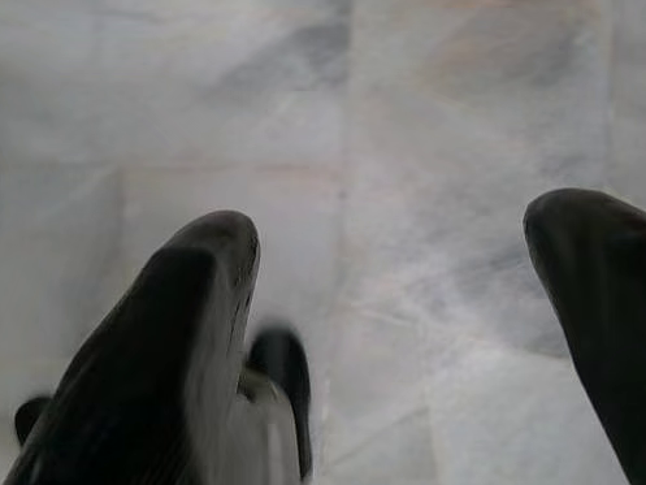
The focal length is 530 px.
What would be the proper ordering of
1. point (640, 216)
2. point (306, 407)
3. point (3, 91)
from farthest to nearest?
point (3, 91) > point (306, 407) > point (640, 216)

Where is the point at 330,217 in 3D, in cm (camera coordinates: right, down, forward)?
(0.9, -3.1, 63.9)

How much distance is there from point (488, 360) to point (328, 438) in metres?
0.216

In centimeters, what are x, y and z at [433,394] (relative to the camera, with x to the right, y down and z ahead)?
(13.4, 18.4, 63.7)

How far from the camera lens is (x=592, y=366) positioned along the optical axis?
7.9cm

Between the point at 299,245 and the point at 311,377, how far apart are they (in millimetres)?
161

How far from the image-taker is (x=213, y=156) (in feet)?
2.083

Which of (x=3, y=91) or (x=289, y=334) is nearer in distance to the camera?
(x=289, y=334)

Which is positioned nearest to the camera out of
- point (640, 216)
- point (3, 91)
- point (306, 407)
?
point (640, 216)

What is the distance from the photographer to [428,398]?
63.7cm

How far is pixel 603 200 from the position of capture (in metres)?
0.091

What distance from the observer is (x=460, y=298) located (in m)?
0.639

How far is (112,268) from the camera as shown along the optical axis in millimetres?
640

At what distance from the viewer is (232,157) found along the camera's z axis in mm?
635

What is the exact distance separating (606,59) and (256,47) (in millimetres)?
444

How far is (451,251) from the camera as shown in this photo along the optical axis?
2.098 ft

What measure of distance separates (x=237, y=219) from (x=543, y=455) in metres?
0.668

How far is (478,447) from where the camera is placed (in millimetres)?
637

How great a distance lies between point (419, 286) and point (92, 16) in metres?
0.553

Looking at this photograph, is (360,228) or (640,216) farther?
(360,228)

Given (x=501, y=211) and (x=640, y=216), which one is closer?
(x=640, y=216)

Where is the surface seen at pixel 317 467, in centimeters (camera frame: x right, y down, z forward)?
(-0.7, 27.2, 63.4)

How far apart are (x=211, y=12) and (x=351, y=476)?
1.953 ft
